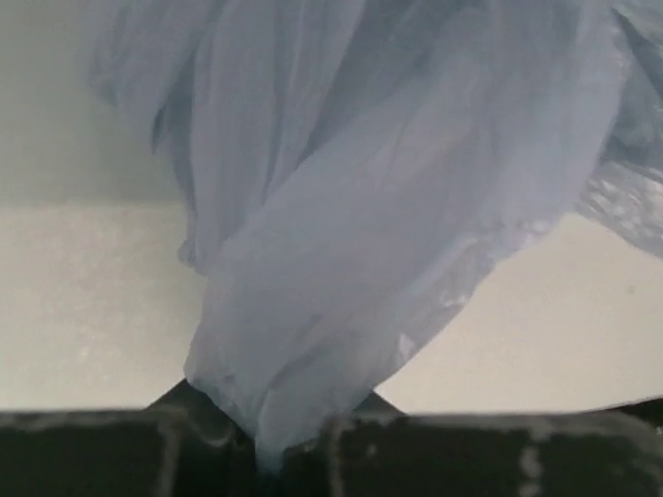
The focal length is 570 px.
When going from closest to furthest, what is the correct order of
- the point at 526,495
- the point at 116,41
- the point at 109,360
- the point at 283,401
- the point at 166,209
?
the point at 526,495
the point at 283,401
the point at 116,41
the point at 166,209
the point at 109,360

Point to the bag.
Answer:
[350,175]

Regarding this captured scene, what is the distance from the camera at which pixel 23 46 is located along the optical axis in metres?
0.123

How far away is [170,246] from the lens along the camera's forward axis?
0.548ft

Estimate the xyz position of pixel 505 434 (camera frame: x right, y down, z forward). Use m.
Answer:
(0.010, 0.011, 0.034)

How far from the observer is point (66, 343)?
0.171 metres

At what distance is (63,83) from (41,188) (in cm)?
2.9

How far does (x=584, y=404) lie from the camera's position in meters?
0.326

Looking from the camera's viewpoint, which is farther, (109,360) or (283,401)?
(109,360)

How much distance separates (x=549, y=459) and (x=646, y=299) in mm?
294

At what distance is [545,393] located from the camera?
0.996ft

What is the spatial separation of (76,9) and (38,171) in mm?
42

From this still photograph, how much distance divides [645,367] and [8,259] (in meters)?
0.325

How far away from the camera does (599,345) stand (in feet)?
0.975

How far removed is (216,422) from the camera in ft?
0.233

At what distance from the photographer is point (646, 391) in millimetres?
347

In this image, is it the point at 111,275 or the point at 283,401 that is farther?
the point at 111,275

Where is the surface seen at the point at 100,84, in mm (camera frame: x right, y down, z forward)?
(-57, -40, 134)
